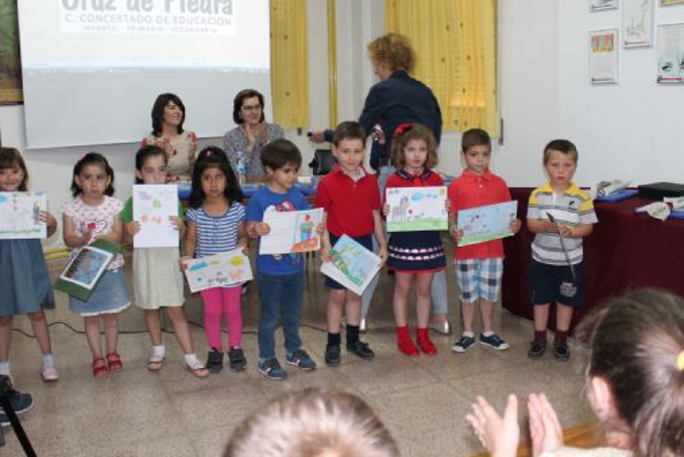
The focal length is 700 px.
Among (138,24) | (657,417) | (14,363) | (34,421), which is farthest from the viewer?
(138,24)

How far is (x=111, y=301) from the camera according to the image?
10.6ft

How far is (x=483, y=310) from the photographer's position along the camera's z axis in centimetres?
361

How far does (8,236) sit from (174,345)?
1.09 meters

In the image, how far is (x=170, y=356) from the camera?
3595 mm

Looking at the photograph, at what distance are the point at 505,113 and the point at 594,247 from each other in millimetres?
1895

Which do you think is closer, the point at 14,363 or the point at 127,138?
the point at 14,363

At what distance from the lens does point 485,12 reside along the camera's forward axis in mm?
5166

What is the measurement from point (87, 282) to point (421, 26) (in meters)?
3.84

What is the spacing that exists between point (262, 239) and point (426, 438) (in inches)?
42.3

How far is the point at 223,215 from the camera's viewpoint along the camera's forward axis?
10.6 ft

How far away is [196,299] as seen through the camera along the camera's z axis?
4.63 metres

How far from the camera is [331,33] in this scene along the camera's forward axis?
6.73 metres

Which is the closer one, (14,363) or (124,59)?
(14,363)

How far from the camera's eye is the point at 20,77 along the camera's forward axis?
509 centimetres

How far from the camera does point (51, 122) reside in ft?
16.6

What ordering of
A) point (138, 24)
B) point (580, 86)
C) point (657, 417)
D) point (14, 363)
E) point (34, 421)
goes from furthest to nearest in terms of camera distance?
point (138, 24) > point (580, 86) > point (14, 363) > point (34, 421) > point (657, 417)

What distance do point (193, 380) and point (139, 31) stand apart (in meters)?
2.97

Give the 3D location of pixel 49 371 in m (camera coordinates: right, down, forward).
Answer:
(-1.36, 0.66, 3.28)

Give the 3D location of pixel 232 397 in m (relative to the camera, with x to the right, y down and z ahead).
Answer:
(-0.48, 0.74, 3.12)

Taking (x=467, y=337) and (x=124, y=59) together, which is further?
(x=124, y=59)

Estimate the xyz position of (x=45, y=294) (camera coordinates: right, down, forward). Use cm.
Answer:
(-134, 30, 319)

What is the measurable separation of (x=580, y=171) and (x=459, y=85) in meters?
1.54
